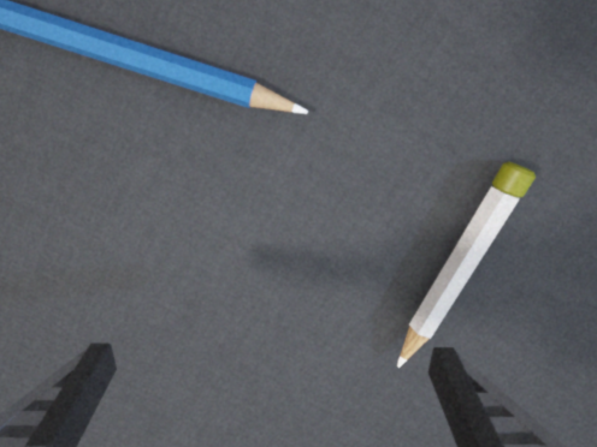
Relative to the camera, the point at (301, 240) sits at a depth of 0.15 m.
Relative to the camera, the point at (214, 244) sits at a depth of 0.15 m.
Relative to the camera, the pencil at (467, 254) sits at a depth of 0.14 m.
